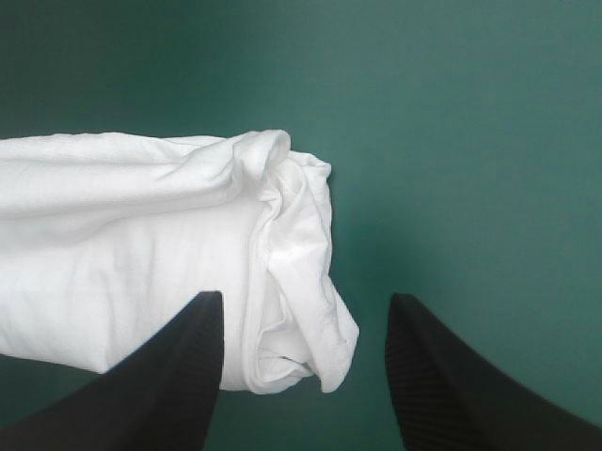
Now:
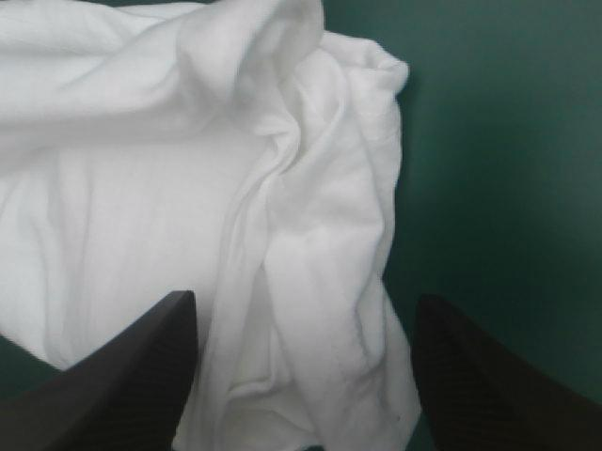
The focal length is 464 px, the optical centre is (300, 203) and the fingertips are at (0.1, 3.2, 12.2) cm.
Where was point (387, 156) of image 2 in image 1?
[325, 209]
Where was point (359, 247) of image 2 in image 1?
[317, 254]
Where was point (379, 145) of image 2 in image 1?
[321, 203]
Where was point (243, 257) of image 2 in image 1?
[259, 263]
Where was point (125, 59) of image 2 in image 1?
[192, 164]
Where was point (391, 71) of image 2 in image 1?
[324, 167]
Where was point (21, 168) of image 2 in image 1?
[87, 239]
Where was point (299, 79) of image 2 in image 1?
[278, 173]
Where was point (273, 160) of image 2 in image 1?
[269, 212]
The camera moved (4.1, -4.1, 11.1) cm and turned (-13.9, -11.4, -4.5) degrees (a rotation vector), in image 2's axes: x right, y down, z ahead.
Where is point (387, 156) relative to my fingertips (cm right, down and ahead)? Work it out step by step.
In image 1: (325, 209)
Lens distortion: small
Corrected for the turn = (325, 209) rotated by (13.9, 11.4, 4.5) degrees = (426, 98)
Disparity in y = 98 - 156 = -58 px
Pixels from centre = 98 - 203 = -105 px
Depth = (focal length * move down - pixels from centre * move ahead) / disparity = (464 * (-4.1) - (-105) * 11.1) / (-58) = (-1902.4 - (-1165.5)) / (-58) = -736.9 / (-58) = 12.7 cm
Right of the camera = (x - centre x) * depth / focal length = (387 - 300) * 12.7 / 464 = 2.4 cm
Down from the camera = (y - centre y) * depth / focal length = (156 - 203) * 12.7 / 464 = -1.3 cm
Offset = (right, down, depth) - fingertips = (2.4, -1.3, 12.7) - (0.1, 3.2, 12.2) = (2.3, -4.5, 0.5) cm
Would closing now pinch that exact spot? no
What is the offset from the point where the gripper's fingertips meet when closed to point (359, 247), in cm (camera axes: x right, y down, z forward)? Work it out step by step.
In image 1: (317, 254)
Lens distortion: small
Corrected for the turn = (317, 254) rotated by (13.9, 11.4, 4.5) degrees = (412, 145)
Disparity in y = 145 - 247 = -102 px
Pixels from centre = 145 - 203 = -58 px
Depth = (focal length * move down - pixels from centre * move ahead) / disparity = (464 * (-4.1) - (-58) * 11.1) / (-102) = (-1902.4 - (-643.8)) / (-102) = -1258.6 / (-102) = 12.3 cm
Right of the camera = (x - centre x) * depth / focal length = (359 - 300) * 12.3 / 464 = 1.6 cm
Down from the camera = (y - centre y) * depth / focal length = (247 - 203) * 12.3 / 464 = 1.2 cm
Offset = (right, down, depth) - fingertips = (1.6, 1.2, 12.3) - (0.1, 3.2, 12.2) = (1.5, -2.0, 0.1) cm
Would closing now pinch that exact spot? no
